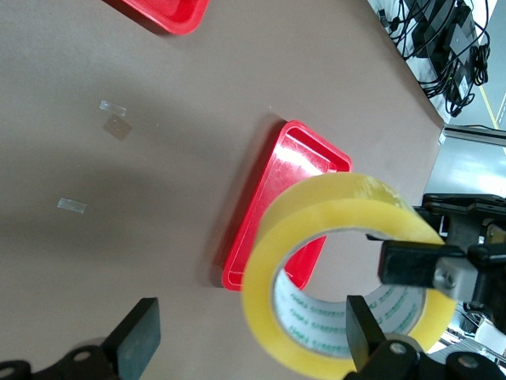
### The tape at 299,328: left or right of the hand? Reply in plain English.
Hmm, right.

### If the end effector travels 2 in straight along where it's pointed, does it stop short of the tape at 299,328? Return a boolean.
True

